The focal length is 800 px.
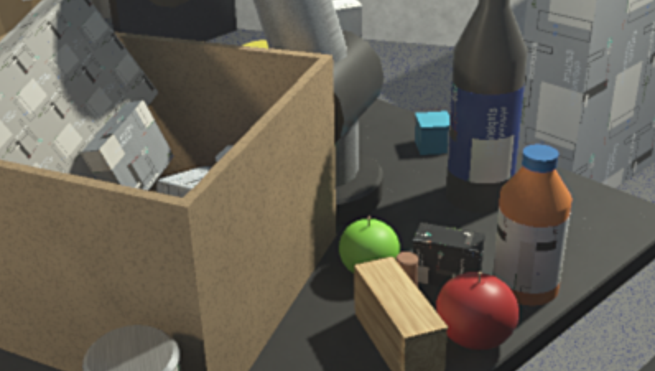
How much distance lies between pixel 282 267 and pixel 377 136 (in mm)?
397

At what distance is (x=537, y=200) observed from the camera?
2.524 feet

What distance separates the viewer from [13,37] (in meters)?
0.747

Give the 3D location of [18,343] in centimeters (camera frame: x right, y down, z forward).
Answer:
(-29.8, 15.4, 74.6)

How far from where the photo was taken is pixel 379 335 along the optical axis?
0.757 m

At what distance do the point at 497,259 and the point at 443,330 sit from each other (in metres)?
0.144

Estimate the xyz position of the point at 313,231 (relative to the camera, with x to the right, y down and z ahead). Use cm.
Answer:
(-1.6, 4.8, 84.9)

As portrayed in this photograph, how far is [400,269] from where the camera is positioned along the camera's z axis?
77.6 centimetres

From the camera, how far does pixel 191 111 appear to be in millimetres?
900

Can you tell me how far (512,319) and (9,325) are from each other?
46.4cm

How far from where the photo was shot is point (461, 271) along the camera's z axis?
2.721ft

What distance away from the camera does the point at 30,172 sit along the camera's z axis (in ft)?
2.034

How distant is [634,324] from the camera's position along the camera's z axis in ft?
6.548

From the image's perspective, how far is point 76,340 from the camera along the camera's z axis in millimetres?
706

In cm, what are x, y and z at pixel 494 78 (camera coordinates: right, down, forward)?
(17.3, -11.4, 87.5)
